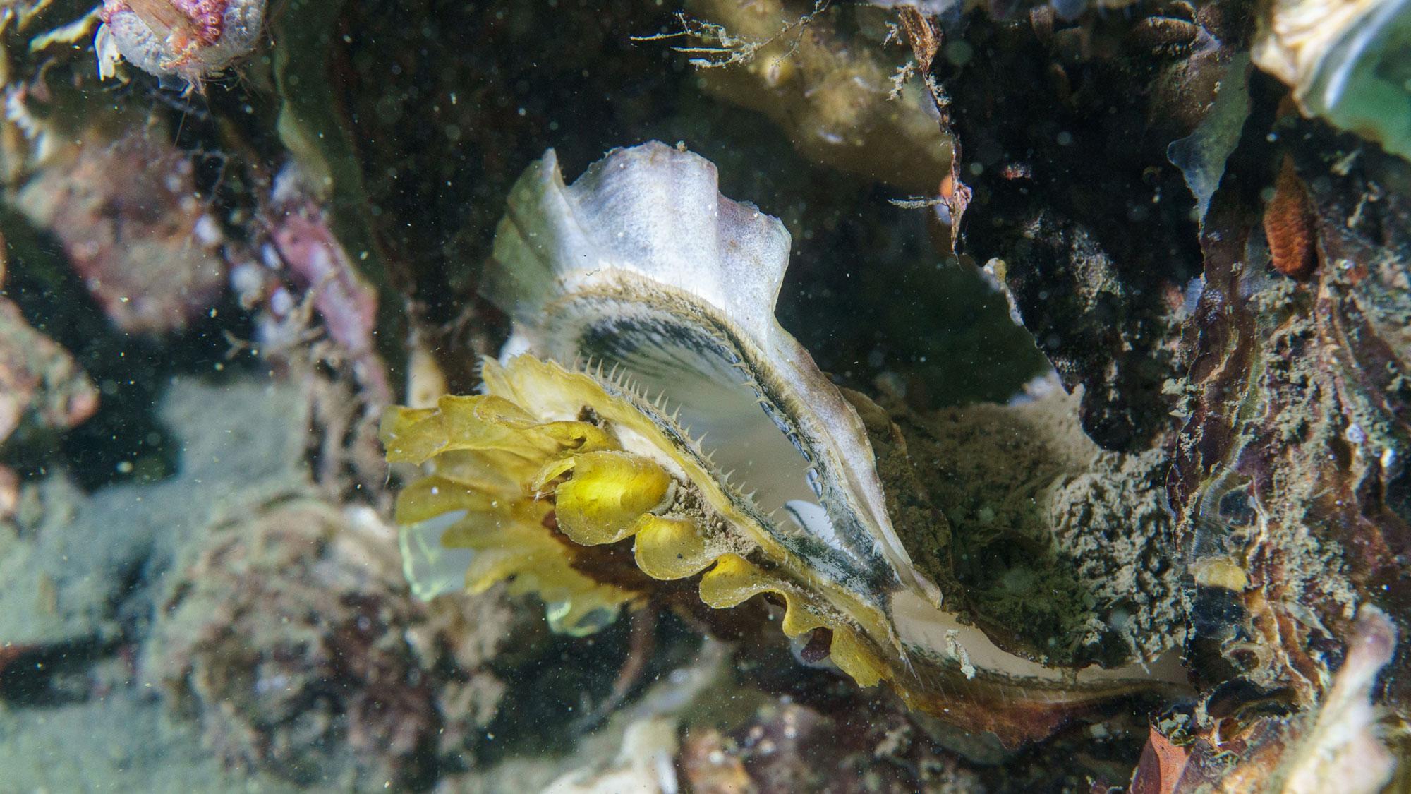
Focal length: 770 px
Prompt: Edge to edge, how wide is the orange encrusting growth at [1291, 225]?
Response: The orange encrusting growth at [1291, 225]: about 6mm.

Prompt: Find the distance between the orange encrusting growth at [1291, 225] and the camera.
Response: It's about 98mm away.

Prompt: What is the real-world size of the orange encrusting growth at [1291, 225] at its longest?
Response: It measures roughly 16mm.

